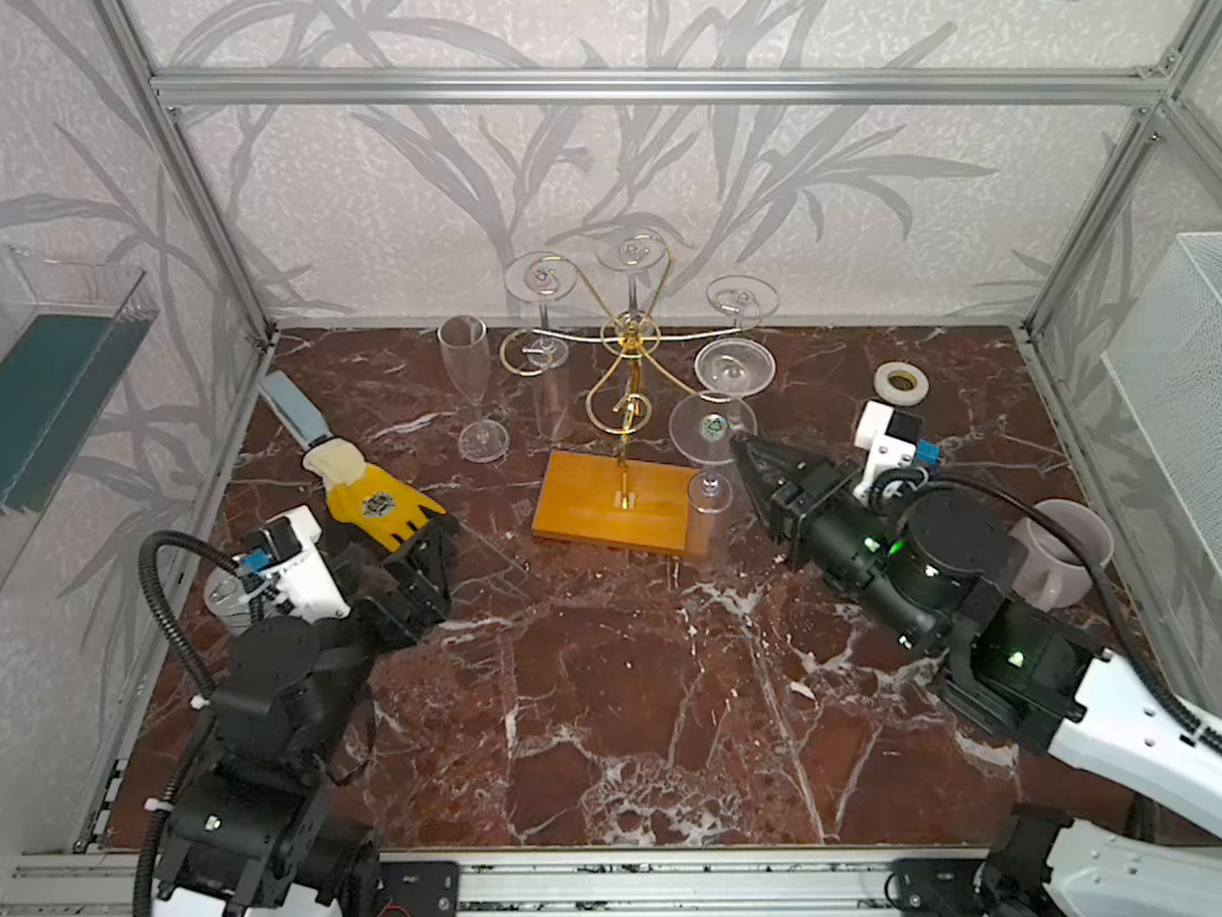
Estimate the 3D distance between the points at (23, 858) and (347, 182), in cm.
81.7
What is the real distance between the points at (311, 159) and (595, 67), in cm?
39.3
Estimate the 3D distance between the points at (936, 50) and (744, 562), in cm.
64.6
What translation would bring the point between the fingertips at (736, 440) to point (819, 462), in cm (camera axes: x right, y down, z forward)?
5.6, 1.4, -4.8
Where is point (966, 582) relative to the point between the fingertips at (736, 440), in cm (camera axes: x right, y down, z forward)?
11.3, 7.6, -17.2
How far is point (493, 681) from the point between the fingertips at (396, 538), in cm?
25.4
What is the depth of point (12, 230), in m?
0.778
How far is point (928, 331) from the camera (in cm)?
124.4
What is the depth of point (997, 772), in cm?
83.1
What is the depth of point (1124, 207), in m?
1.078
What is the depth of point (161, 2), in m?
0.902
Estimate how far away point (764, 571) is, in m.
0.978
